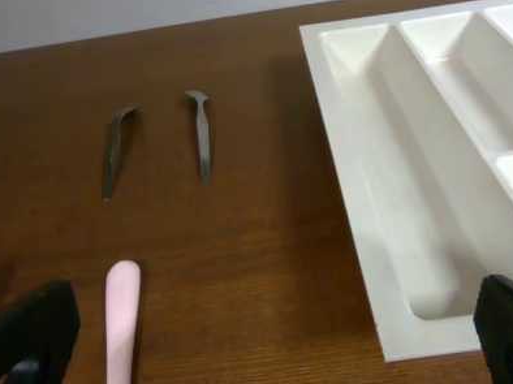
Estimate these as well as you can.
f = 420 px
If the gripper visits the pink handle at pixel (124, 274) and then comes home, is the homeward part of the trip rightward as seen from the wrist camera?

yes

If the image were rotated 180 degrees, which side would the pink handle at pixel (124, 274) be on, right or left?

right

